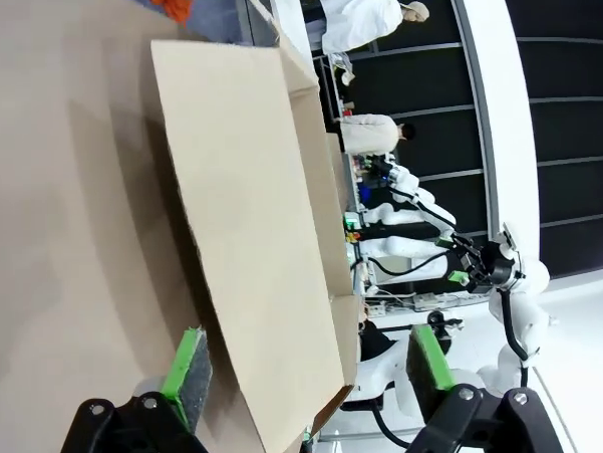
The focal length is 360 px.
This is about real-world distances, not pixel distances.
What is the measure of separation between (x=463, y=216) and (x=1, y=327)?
5.366 meters

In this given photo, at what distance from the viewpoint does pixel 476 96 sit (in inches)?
167.93

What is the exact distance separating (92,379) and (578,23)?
5937 millimetres

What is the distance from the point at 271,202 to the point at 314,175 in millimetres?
300

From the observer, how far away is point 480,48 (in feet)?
12.634

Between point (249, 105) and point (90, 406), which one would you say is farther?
point (249, 105)

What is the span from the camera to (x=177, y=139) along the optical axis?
21.4 cm

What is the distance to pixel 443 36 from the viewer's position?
4174 mm

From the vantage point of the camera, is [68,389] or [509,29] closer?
[68,389]

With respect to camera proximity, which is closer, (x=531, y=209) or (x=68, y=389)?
(x=68, y=389)

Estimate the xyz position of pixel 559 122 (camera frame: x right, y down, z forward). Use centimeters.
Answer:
(350.3, -144.4, 396.0)

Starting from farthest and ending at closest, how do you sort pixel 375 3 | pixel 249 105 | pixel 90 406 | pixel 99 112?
1. pixel 375 3
2. pixel 249 105
3. pixel 99 112
4. pixel 90 406

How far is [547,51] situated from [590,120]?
1149 mm

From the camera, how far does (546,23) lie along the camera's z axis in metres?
3.580

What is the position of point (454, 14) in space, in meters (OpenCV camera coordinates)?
(2.041, -2.859, 4.042)

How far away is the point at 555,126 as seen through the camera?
13.085ft

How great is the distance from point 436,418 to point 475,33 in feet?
16.317

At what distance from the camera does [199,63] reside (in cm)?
22.7

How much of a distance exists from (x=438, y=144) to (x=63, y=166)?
5.023 m

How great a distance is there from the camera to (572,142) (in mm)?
3993

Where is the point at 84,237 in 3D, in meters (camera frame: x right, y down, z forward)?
(-0.124, 0.006, 0.184)

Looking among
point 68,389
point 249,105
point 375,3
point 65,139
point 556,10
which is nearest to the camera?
point 68,389

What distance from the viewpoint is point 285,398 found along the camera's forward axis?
28.4 cm
